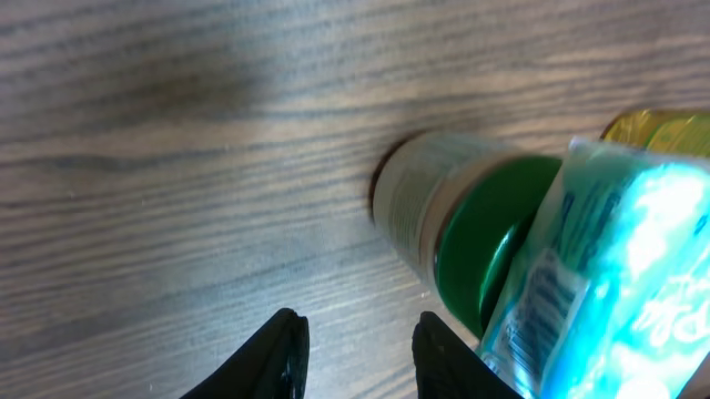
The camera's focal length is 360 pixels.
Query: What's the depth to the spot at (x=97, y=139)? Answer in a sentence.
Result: From the lens, the spot at (x=97, y=139) is about 13.0 cm away.
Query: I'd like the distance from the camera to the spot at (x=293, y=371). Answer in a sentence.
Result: The range from the camera to the spot at (x=293, y=371) is 8.9 cm.
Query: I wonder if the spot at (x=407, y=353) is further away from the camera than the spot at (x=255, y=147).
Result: Yes.
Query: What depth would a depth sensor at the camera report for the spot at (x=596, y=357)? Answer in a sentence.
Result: The estimated depth of the spot at (x=596, y=357) from the camera is 8.0 cm.
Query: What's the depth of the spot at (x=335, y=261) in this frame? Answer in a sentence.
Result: Measured from the camera, the spot at (x=335, y=261) is 17.9 cm away.
